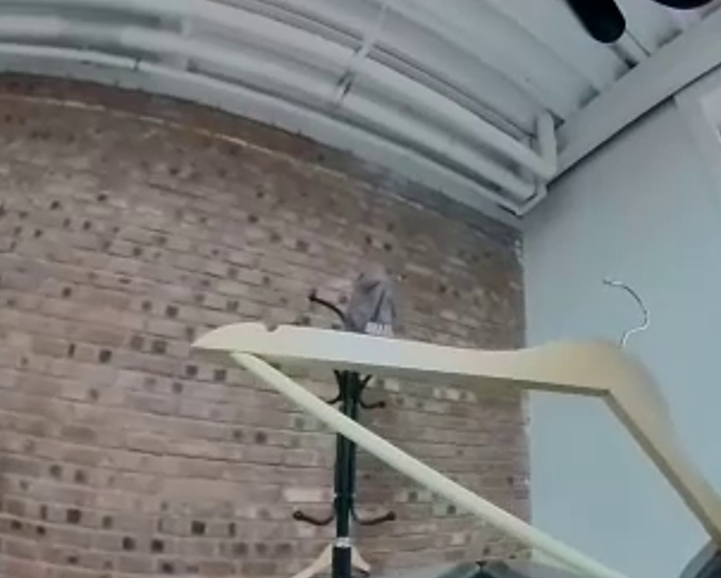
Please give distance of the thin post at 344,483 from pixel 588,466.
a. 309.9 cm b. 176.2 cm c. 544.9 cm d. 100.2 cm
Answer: d
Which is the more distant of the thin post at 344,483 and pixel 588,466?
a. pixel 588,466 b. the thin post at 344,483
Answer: a
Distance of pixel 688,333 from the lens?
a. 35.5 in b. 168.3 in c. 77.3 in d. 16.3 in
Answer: a
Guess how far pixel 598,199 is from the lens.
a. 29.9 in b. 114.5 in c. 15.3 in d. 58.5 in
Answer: d
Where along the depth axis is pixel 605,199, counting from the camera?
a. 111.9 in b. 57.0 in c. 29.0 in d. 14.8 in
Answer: b
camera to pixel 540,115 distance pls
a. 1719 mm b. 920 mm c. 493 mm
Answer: a
